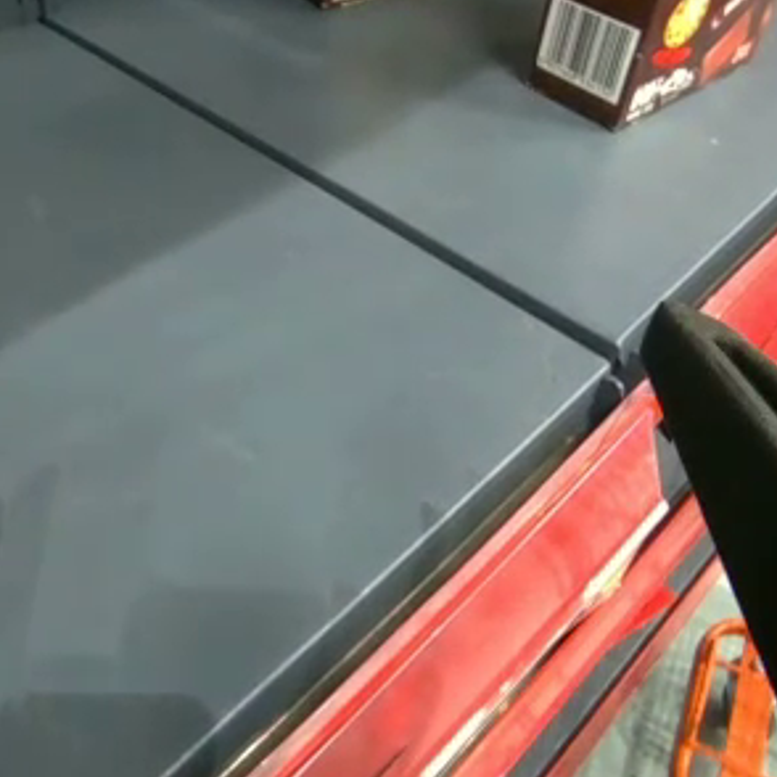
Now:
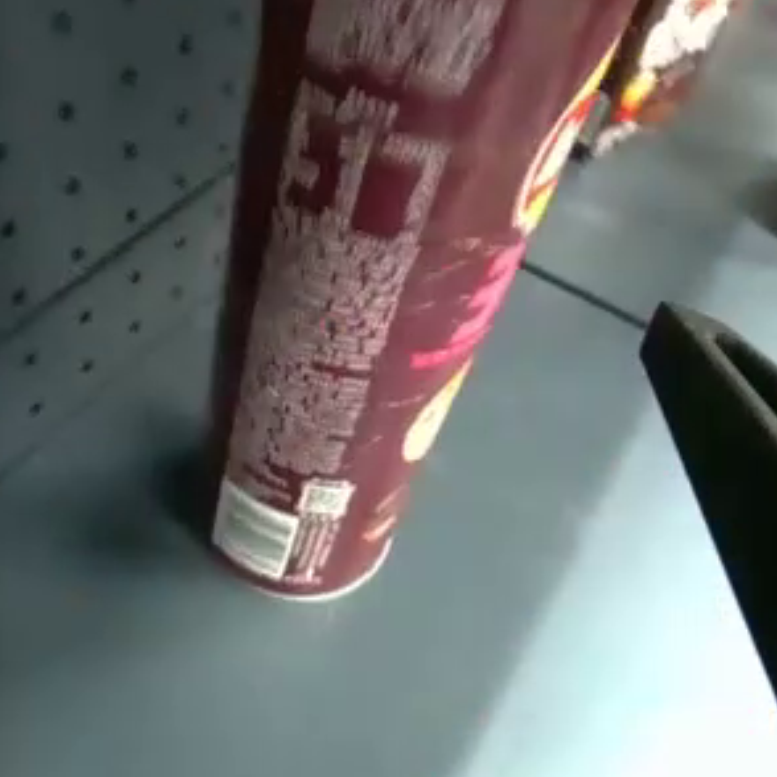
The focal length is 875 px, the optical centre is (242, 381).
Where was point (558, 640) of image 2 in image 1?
out of view
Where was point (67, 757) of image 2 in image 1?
out of view
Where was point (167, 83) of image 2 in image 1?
out of view
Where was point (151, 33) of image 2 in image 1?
out of view
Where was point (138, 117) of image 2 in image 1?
out of view
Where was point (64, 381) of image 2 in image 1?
out of view
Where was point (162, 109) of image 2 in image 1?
out of view
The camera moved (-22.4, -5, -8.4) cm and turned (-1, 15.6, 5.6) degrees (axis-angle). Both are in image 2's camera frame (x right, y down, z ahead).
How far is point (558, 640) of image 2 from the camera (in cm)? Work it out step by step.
In image 1: out of view, so can't triangulate
Depth by eye ≈ 26.4 cm
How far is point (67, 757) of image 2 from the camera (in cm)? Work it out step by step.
In image 1: out of view, so can't triangulate
Depth by eye ≈ 21.8 cm
